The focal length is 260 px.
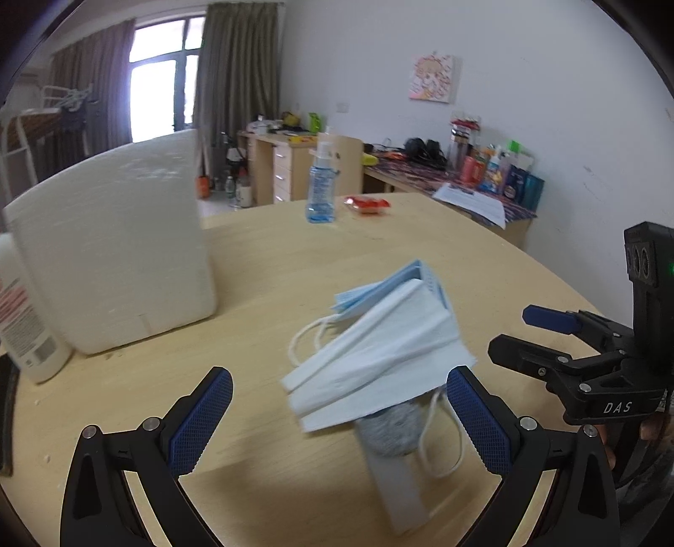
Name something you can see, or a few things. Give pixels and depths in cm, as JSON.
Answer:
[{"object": "face masks", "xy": [379, 349], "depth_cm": 15.2}, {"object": "round wooden table", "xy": [261, 261], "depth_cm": 30.0}]

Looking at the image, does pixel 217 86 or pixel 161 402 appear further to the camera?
pixel 217 86

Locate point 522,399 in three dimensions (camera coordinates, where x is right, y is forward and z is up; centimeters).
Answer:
(16.2, 17.1, -9.3)

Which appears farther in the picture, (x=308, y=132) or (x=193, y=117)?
(x=193, y=117)

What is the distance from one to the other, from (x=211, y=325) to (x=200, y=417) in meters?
0.153

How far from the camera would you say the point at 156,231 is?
0.483ft

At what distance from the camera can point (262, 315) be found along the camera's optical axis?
0.755ft

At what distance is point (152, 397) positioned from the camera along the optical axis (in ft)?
0.481

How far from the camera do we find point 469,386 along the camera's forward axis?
3.44 inches

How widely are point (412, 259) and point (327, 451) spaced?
0.266 m

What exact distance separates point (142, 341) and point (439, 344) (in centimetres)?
24.5

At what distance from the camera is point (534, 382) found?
0.608 feet

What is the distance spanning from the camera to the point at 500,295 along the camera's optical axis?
0.964 feet

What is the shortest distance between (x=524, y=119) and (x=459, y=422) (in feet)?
3.961

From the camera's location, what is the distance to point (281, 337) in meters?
0.212

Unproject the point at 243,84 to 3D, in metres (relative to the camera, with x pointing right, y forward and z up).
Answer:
(-1.206, 2.327, 2.657)

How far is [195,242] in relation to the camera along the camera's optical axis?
0.172 m

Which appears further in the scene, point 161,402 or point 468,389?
point 161,402
